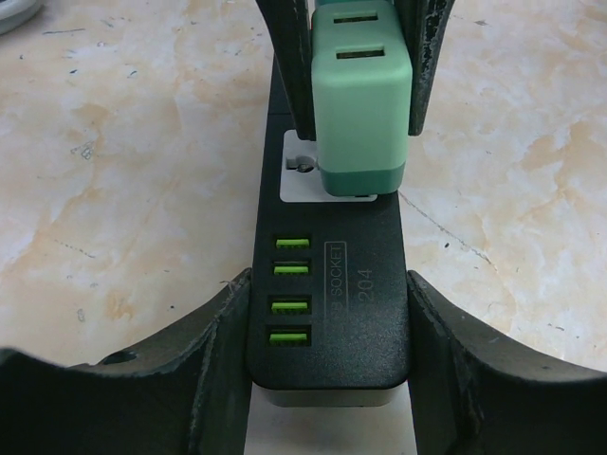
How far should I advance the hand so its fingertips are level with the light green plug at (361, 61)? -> 1.7 cm
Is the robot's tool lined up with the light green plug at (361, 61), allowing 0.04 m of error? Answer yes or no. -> no
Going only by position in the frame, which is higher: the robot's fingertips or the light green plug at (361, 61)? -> the light green plug at (361, 61)
